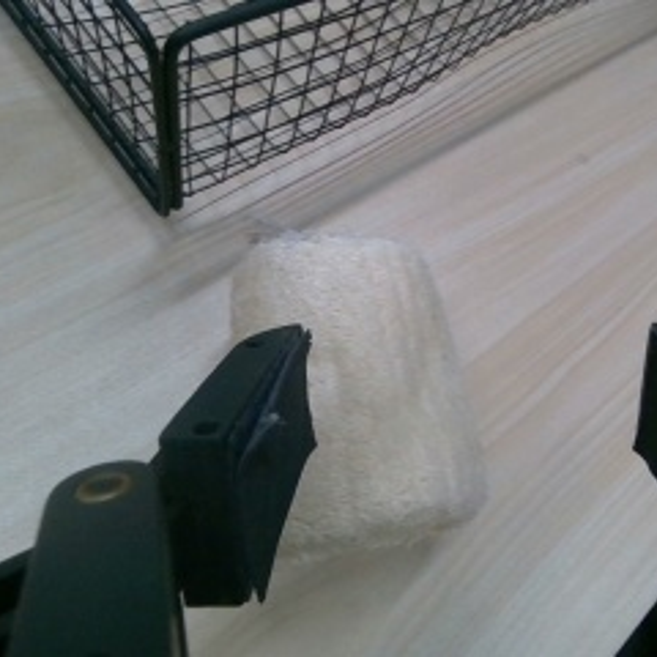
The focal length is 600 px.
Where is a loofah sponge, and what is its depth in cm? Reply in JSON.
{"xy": [392, 485], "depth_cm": 12.8}
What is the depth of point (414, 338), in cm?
14.9
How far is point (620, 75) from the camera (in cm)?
30.4
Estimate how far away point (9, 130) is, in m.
0.19
